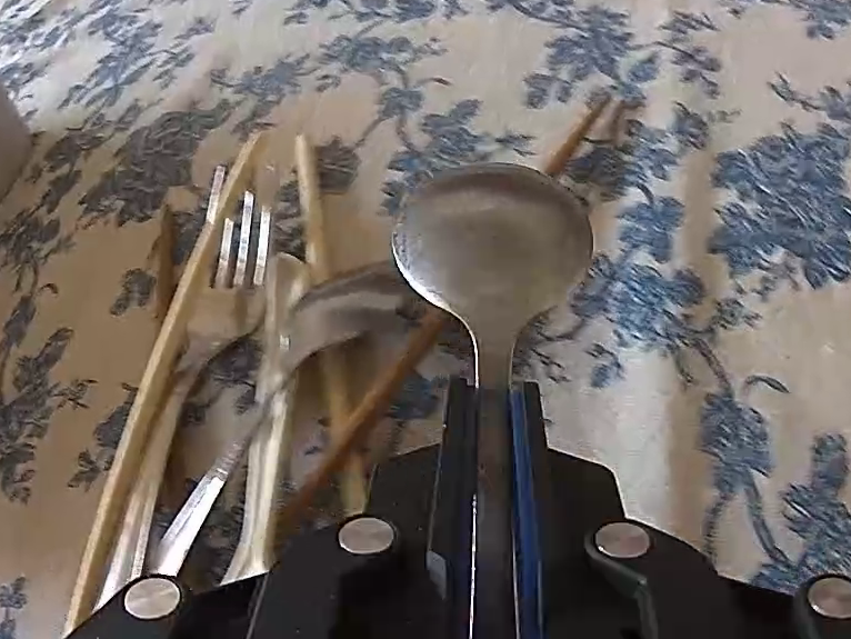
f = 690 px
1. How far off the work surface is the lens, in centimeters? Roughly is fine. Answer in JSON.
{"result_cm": 15}
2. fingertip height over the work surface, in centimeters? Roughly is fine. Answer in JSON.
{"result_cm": 3}
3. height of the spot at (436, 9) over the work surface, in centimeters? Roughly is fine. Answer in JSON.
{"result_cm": 0}
